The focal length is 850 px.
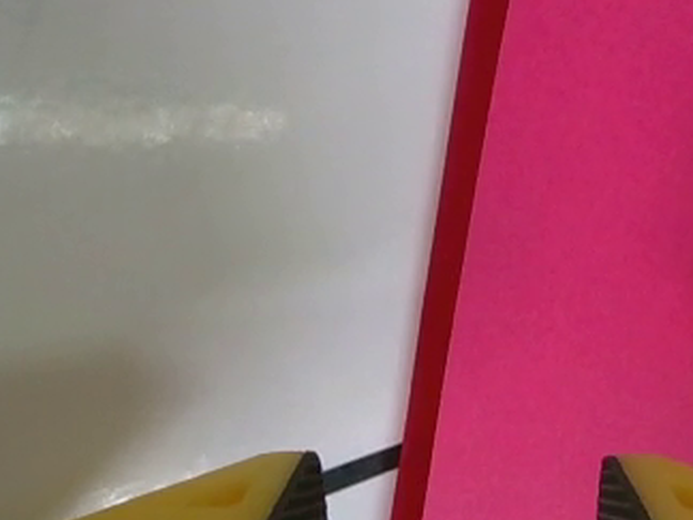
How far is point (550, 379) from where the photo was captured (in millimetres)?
154

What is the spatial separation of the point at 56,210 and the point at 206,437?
36 millimetres

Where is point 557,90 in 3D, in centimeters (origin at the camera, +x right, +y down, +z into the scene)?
(3.6, -2.9, 14.0)

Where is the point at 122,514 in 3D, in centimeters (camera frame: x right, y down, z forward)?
(-2.0, 2.3, 8.1)

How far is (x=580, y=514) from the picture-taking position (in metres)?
0.169

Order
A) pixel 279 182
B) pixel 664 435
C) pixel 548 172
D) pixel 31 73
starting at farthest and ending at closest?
pixel 664 435, pixel 548 172, pixel 279 182, pixel 31 73

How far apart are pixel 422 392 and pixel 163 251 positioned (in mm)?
51

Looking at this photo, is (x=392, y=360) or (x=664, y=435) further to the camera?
(x=664, y=435)

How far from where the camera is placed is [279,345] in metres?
0.118

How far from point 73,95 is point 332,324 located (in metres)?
0.048

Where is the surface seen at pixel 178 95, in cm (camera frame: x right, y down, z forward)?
(-2.0, -2.0, 10.1)

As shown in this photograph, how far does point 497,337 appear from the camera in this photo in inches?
5.59

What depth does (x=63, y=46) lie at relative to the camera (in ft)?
0.303

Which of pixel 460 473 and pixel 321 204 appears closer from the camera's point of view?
pixel 321 204

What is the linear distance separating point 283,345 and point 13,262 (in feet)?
0.123

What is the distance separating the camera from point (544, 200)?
14.3 centimetres

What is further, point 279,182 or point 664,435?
point 664,435

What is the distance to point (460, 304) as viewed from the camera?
13.4 cm

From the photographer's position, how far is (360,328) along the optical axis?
4.97 inches

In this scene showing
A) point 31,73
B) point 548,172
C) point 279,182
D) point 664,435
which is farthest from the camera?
point 664,435

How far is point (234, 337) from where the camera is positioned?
0.113 m

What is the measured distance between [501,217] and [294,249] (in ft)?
0.127

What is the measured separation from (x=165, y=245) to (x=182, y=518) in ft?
0.118
